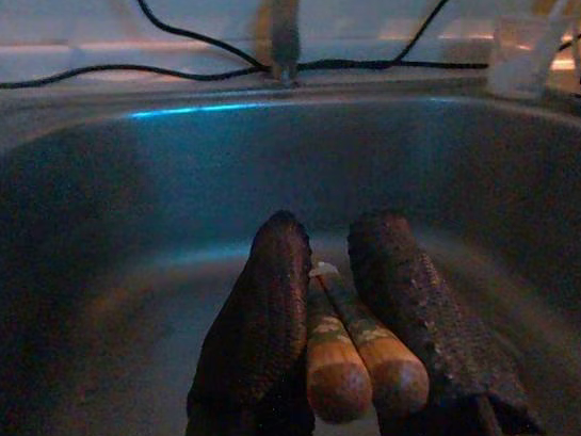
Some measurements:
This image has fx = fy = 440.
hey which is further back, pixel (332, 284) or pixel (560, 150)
Pixel (560, 150)

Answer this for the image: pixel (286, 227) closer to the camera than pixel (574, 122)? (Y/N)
Y

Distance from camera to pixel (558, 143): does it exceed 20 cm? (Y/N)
Y

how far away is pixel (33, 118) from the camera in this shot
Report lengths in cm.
About 32.7 cm

